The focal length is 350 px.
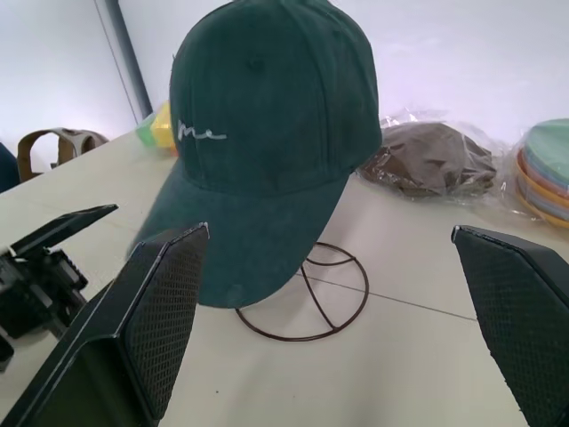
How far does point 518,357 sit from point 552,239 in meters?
0.44

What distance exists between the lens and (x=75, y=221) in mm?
254

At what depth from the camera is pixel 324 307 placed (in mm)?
369

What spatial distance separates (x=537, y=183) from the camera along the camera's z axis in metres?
0.42

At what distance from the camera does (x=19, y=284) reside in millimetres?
236

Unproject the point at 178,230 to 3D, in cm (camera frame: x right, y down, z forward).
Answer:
(-2.4, 0.4, 8.3)

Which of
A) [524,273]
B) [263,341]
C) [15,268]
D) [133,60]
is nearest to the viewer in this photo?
[524,273]

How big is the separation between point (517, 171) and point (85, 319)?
534 millimetres

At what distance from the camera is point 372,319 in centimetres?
34.9

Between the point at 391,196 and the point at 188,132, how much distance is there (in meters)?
0.37

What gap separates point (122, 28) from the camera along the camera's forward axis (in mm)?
1018

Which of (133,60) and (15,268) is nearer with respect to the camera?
(15,268)

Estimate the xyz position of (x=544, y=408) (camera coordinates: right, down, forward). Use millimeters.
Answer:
(50, 37, 66)

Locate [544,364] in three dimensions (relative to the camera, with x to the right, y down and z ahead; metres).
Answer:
(0.050, 0.028, 0.066)

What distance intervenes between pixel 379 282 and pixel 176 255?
347mm

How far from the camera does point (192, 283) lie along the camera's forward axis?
93mm

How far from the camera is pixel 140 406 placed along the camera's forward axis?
6.4 cm

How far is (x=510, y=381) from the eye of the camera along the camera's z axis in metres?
0.08

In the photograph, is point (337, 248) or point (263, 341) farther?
point (337, 248)

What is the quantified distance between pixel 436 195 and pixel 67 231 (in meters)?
0.45

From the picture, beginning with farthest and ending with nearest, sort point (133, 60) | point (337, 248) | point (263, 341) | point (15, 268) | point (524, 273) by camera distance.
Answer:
point (133, 60), point (337, 248), point (263, 341), point (15, 268), point (524, 273)

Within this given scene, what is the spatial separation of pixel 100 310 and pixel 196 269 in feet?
0.12
